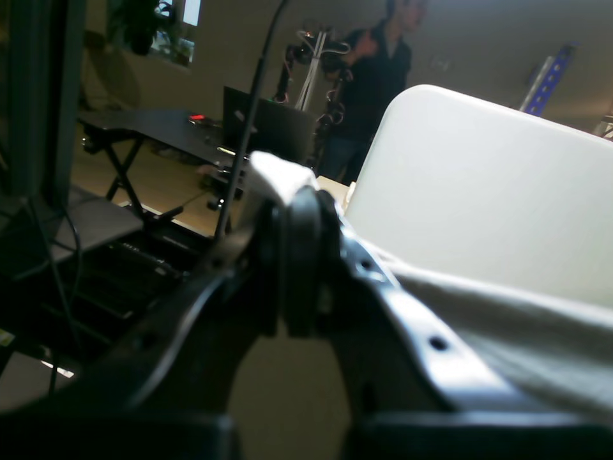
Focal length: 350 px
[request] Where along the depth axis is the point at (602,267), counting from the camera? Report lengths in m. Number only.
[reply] 0.65
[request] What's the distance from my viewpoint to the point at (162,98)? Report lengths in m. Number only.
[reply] 3.96
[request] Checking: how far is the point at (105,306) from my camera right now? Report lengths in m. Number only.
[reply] 0.84
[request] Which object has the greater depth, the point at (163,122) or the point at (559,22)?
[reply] point at (559,22)
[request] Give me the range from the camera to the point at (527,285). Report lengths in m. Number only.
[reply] 0.70
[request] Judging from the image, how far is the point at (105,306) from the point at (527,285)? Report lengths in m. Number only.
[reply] 0.95
